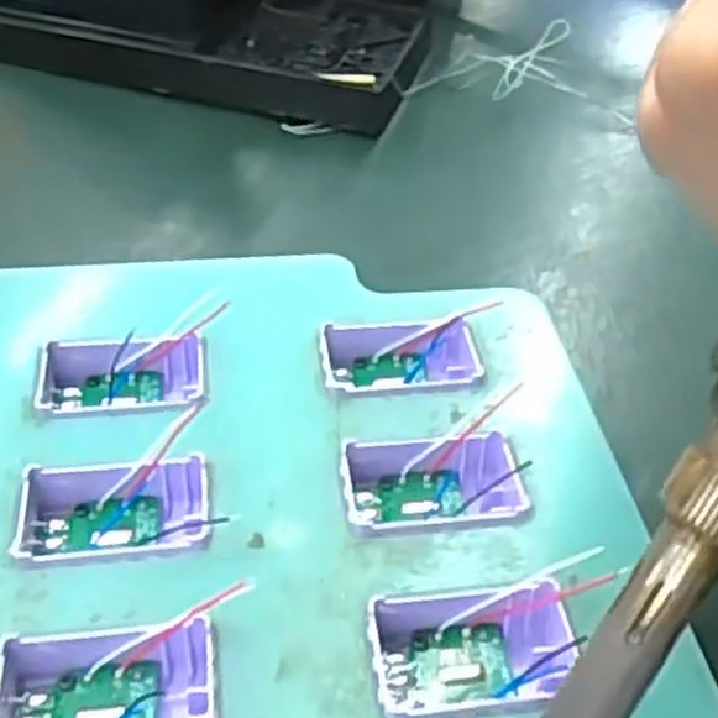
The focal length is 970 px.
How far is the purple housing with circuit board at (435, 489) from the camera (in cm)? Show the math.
Edge pixels: (341, 491), (523, 471)
Real size ~ 3.3 cm
Size in the image = sqrt((523 - 341)**2 + (491 - 471)**2) = 183 px
Depth = focal length * real size / size in the image = 970 * 3.3 / 183 = 17.5 cm
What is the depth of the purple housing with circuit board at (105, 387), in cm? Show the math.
Edge pixels: (36, 380), (206, 371)
Real size ~ 3.4 cm
Size in the image = sqrt((206 - 36)**2 + (380 - 371)**2) = 170 px
Depth = focal length * real size / size in the image = 970 * 3.4 / 170 = 19.4 cm
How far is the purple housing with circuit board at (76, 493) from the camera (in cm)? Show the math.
Edge pixels: (17, 516), (210, 502)
Real size ~ 3.4 cm
Size in the image = sqrt((210 - 17)**2 + (516 - 502)**2) = 194 px
Depth = focal length * real size / size in the image = 970 * 3.4 / 194 = 17.0 cm
